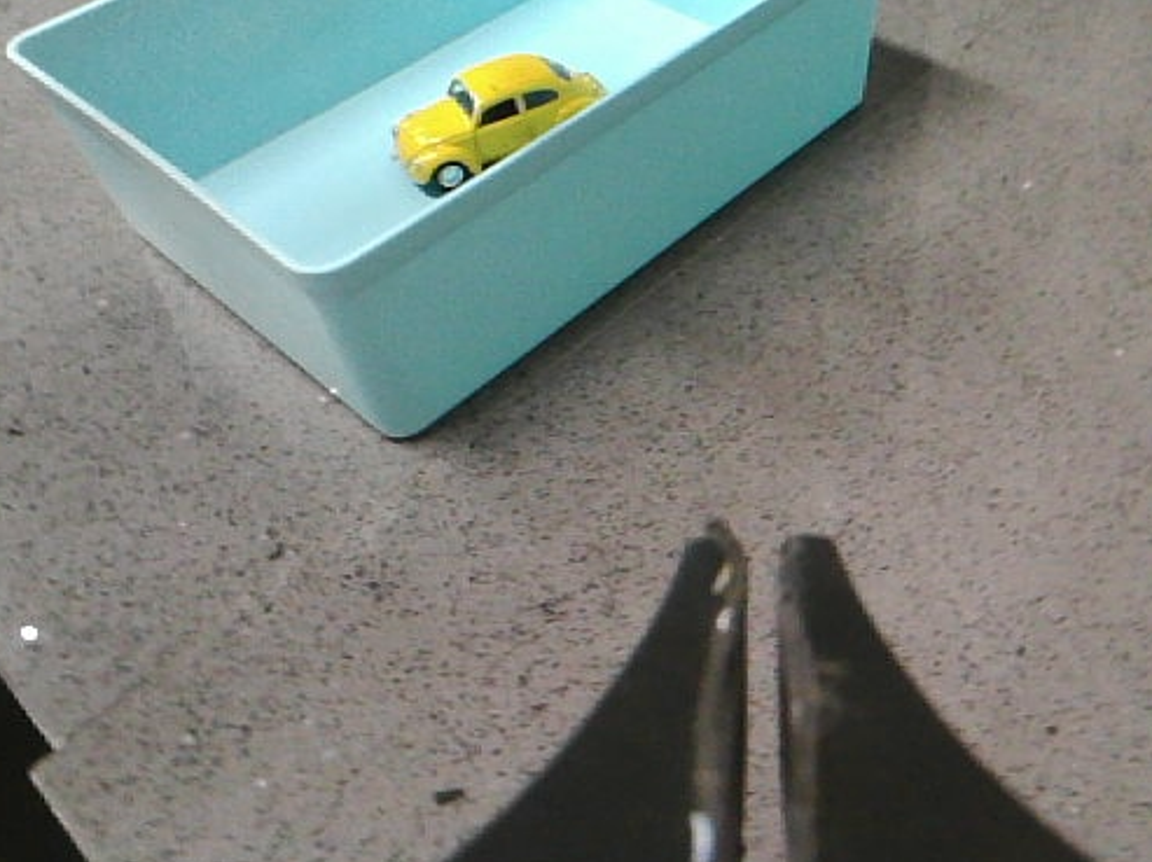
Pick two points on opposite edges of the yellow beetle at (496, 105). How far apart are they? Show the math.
Physical span ≈ 8.9 cm
Endpoints: (404, 164), (560, 66)
Span in pixels = √((560 − 404)² + (164 − 66)²) = 184 px
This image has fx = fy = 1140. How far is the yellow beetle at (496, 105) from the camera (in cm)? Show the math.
Distance = focal length × physical span / span in pixels = 1140 × 8.9 / 184 = 55.1 cm
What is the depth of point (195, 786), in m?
0.353
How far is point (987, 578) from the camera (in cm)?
39.2
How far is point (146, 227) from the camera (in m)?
0.520
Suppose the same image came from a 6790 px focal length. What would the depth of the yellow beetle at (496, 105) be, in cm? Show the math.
Distance = focal length × physical span / span in pixels = 6790 × 8.9 / 184 = 328.4 cm
